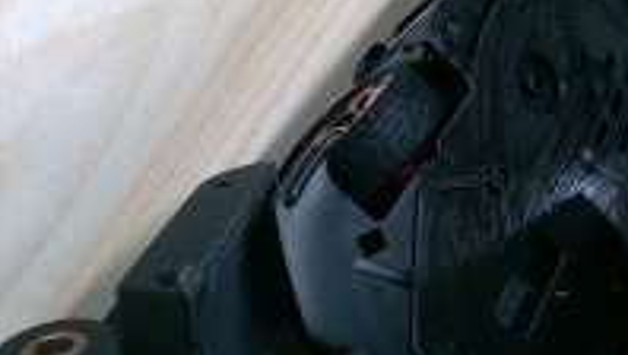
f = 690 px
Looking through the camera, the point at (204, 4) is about 13.6 cm away.
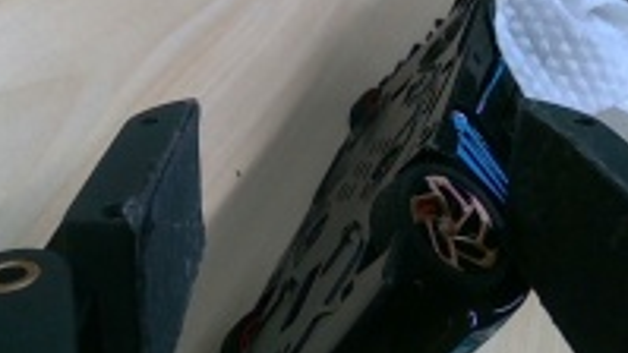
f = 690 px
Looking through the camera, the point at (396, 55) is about 24.4 cm away.
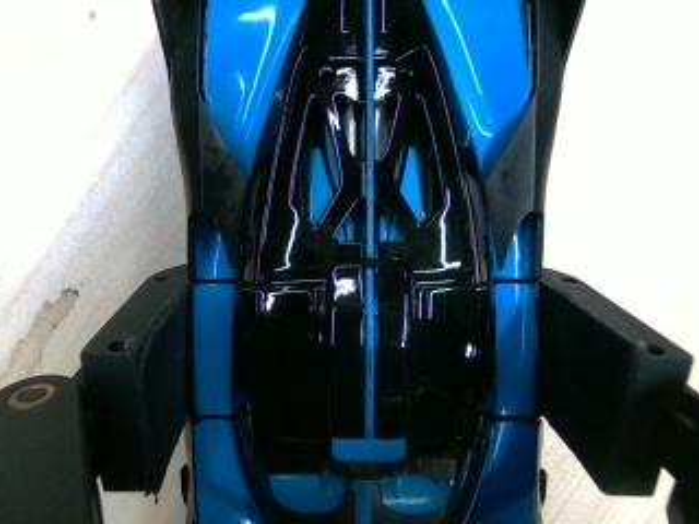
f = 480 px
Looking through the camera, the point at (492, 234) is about 7.5 cm away.
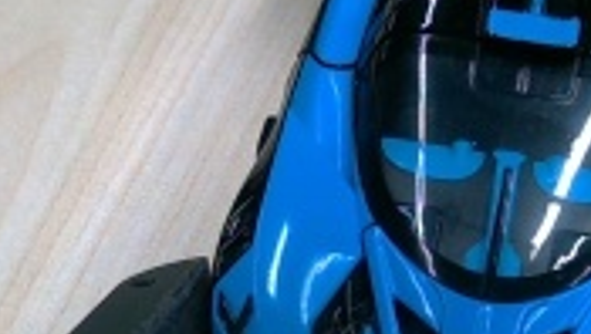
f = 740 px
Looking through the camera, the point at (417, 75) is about 8.9 cm away.
